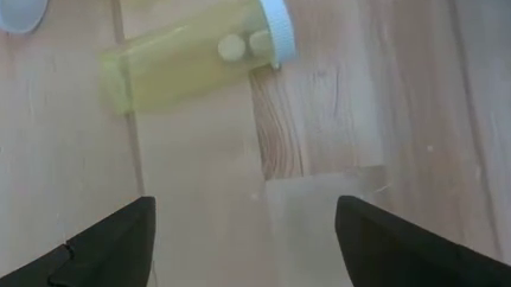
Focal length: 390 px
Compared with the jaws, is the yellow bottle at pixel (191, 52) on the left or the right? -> I'm going with left.
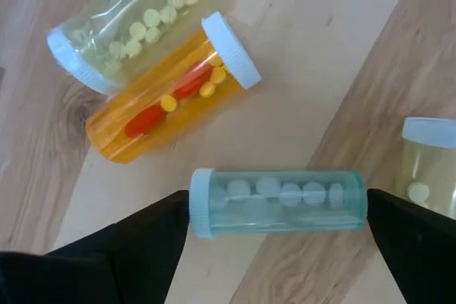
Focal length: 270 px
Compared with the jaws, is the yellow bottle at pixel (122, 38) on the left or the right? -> I'm going with left.
